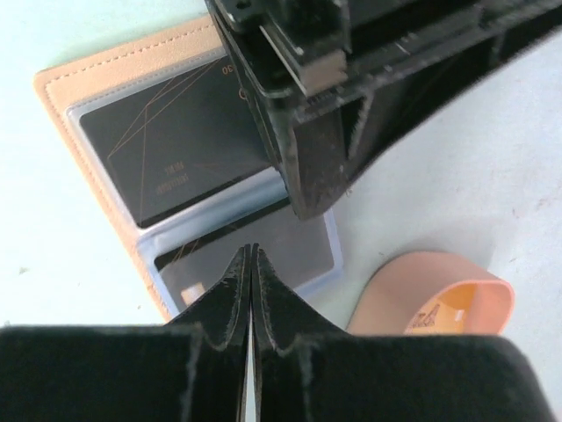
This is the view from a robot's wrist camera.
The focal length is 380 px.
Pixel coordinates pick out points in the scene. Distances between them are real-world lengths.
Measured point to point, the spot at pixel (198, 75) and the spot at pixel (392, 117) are 2.8 inches apart.
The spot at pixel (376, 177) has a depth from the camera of 8.5 inches.
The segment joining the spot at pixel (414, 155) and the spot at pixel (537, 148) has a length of 4.5 inches.
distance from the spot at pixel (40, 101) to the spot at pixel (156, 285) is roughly 3.5 inches
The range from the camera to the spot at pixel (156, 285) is 6.7 inches.
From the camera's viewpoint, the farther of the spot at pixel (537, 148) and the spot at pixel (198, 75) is the spot at pixel (537, 148).
